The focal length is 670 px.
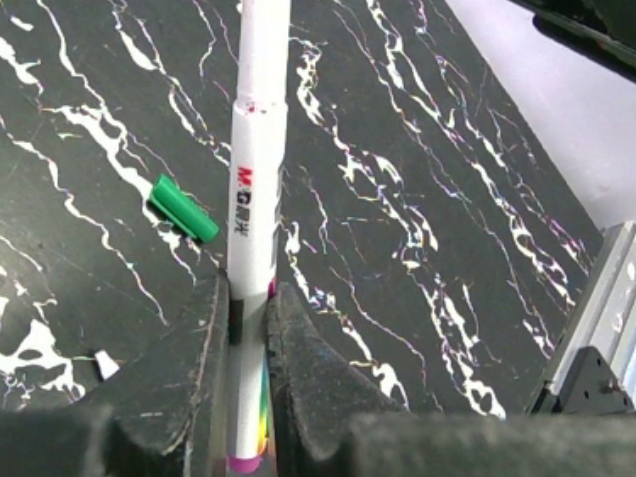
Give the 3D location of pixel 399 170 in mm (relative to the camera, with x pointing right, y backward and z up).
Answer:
(57, -482, 49)

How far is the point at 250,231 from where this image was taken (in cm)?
12.8

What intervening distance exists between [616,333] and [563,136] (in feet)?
0.62

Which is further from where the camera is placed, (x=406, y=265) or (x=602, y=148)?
(x=602, y=148)

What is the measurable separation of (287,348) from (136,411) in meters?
0.03

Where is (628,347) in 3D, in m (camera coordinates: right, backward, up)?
(0.269, -0.608, -0.094)

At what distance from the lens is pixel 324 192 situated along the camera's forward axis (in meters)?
0.42

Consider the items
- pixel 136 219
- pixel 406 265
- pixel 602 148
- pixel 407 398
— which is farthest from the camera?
pixel 602 148

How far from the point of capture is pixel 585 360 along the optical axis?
0.54 metres

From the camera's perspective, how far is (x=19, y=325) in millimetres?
272

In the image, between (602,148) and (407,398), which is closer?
(407,398)

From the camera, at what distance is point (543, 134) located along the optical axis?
647 mm

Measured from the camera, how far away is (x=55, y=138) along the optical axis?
12.22 inches

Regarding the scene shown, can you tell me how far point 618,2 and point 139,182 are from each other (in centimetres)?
26.3

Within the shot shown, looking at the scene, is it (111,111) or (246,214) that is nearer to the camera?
(246,214)

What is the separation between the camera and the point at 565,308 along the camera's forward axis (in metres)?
0.57

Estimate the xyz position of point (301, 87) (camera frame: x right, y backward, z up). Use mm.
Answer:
(-12, -442, 101)

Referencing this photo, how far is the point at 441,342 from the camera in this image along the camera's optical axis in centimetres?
44.9

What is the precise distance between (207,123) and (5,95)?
114mm

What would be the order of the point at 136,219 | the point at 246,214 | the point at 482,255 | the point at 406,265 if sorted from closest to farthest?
the point at 246,214 < the point at 136,219 < the point at 406,265 < the point at 482,255

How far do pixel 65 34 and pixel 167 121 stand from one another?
0.07 meters

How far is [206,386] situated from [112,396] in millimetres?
12

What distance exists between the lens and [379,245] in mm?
441
